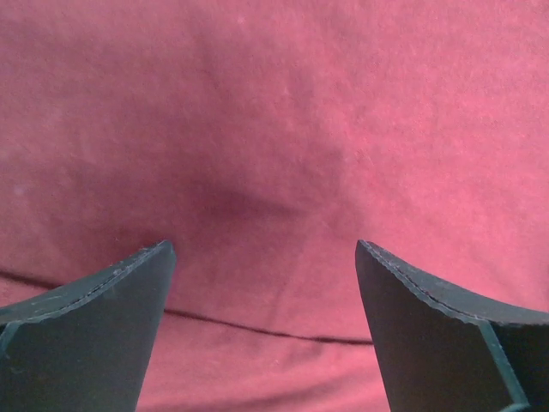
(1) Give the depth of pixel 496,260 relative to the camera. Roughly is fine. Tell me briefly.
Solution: The distance between the lens and pixel 496,260 is 9 inches.
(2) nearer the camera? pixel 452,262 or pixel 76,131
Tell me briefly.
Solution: For pixel 452,262 versus pixel 76,131, closer to the camera is pixel 76,131.
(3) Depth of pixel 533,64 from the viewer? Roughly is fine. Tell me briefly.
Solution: Seen from the camera, pixel 533,64 lies at a depth of 7 inches.
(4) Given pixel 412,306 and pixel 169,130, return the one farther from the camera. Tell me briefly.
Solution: Ranking pixel 412,306 and pixel 169,130 by depth, the farther comes out as pixel 169,130.
